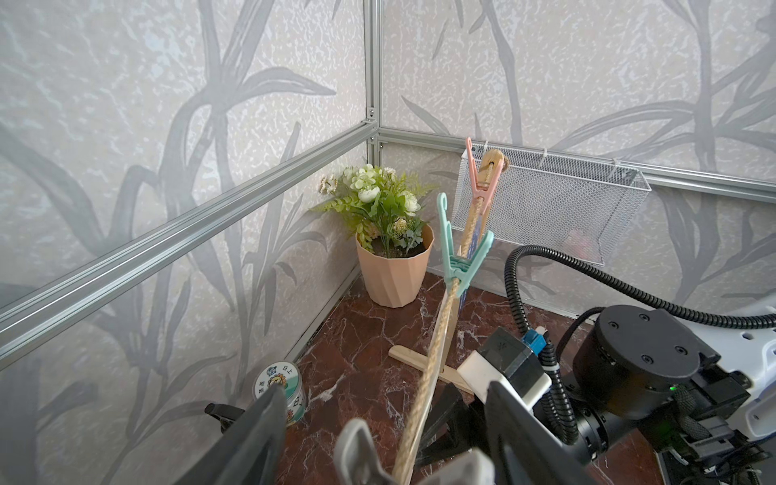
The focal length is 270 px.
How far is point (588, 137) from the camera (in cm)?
58.7
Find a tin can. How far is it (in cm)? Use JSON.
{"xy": [281, 374], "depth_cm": 50.7}
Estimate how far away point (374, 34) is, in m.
0.63
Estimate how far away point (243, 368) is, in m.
0.54
